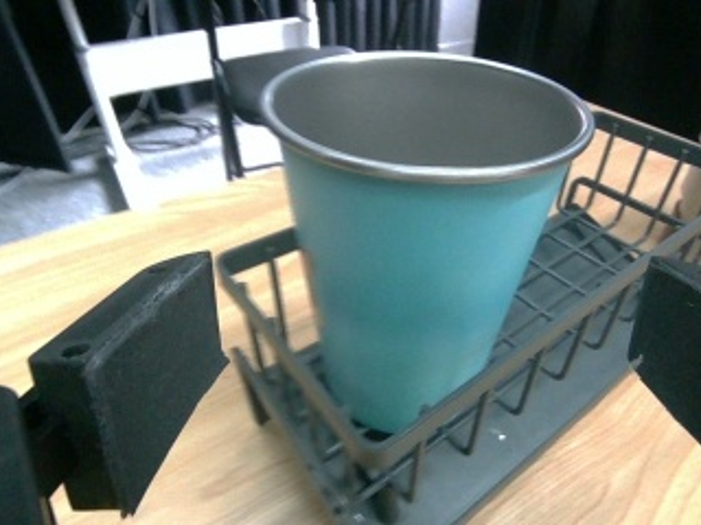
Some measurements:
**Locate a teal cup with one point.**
(x=426, y=235)

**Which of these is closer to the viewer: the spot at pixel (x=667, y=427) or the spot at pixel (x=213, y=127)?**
The spot at pixel (x=667, y=427).

